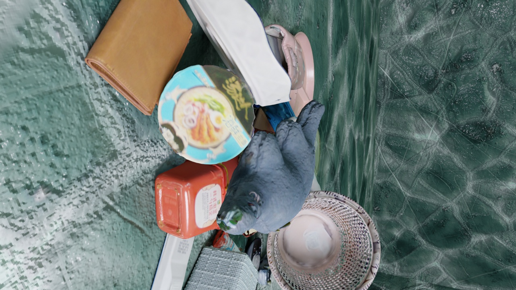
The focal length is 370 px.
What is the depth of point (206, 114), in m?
0.410
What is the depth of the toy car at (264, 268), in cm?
79.7
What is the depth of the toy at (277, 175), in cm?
49.4
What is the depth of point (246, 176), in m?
0.576
